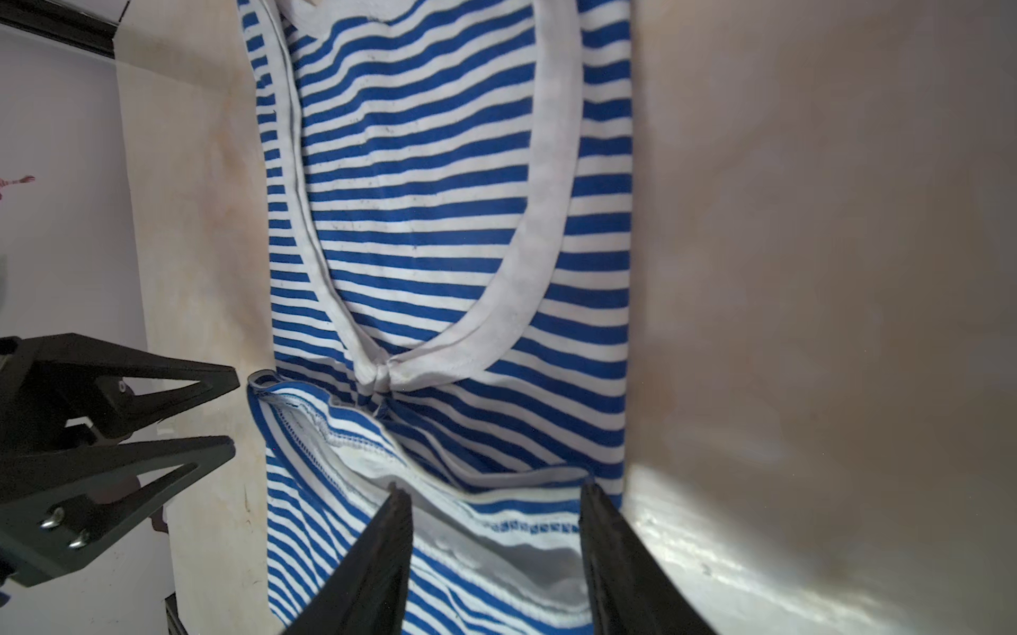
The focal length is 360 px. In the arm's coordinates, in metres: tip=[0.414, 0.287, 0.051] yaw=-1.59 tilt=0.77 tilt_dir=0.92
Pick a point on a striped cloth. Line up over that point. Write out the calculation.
Striped cloth: pixel (446, 115)
Where the gripper would land: (537, 470)
Offset right in the picture ≈ -0.036 m
Offset up in the picture ≈ 0.111 m
Picture right, in the arm's axes = (cos(yaw), sin(yaw)) = (cos(-1.59), sin(-1.59)) = (-0.019, -1.000)
Picture up, in the arm's axes = (-sin(yaw), cos(yaw)) = (1.000, -0.019)
Move = offset right * picture right + offset up * picture up = -0.036 * (-0.019, -1.000) + 0.111 * (1.000, -0.019) = (0.112, 0.034) m
New position = tip + move = (0.414, 0.287) + (0.112, 0.034) = (0.526, 0.321) m
Distance to move = sqrt(0.112^2 + 0.034^2) = 0.117 m
Lined up already (within 0.02 m)? 0.117 >= 0.02, so no
